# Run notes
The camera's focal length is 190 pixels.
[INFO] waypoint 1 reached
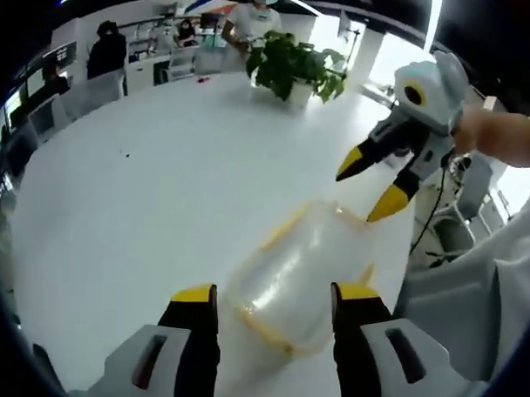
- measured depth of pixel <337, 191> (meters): 0.360
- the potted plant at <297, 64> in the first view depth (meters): 0.474
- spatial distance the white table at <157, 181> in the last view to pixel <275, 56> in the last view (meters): 0.515
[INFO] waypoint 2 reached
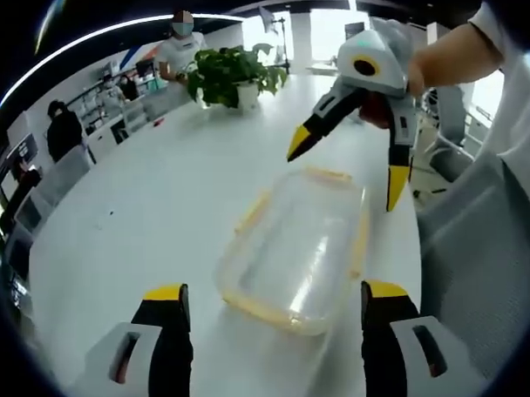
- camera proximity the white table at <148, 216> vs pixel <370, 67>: pixel <370, 67>
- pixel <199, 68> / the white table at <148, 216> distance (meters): 0.508
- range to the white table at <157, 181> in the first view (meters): 0.300
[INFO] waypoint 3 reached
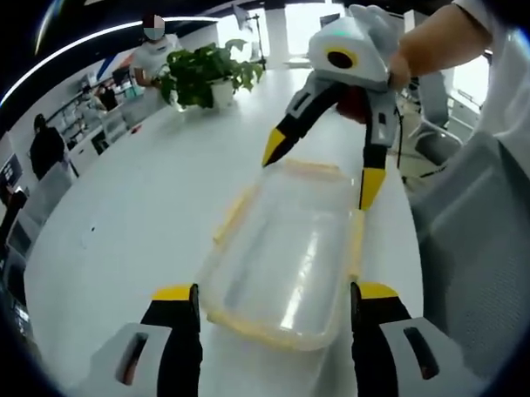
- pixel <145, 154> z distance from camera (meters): 0.475
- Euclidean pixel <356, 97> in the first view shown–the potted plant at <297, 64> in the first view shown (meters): 0.986
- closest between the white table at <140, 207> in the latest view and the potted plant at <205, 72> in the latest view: white table
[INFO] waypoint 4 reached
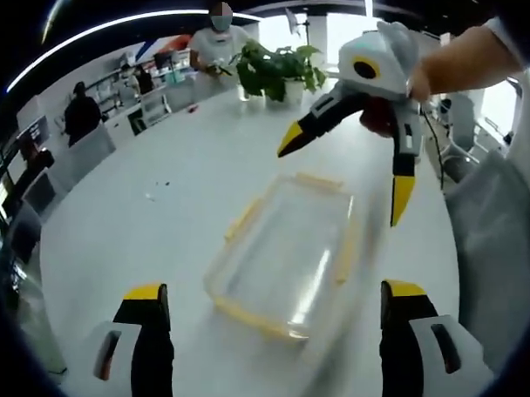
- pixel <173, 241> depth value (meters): 0.261
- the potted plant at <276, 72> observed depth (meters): 0.553
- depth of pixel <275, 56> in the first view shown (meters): 0.470
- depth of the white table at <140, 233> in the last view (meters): 0.277
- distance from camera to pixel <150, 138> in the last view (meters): 0.656
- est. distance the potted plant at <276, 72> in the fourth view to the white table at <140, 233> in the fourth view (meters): 0.640
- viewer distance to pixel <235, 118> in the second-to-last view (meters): 0.543
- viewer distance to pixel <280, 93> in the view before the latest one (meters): 0.711
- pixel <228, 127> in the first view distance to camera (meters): 0.462
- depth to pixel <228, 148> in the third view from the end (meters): 0.444
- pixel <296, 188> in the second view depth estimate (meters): 0.311
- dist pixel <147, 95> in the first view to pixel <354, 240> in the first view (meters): 0.912
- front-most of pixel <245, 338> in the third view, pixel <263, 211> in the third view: pixel <245, 338> in the third view
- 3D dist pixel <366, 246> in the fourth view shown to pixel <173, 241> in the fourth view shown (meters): 0.287
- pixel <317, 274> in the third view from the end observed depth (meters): 0.199
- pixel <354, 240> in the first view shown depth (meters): 0.283
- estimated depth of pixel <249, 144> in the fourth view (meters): 0.466
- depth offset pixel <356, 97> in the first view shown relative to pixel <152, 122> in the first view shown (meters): 0.724
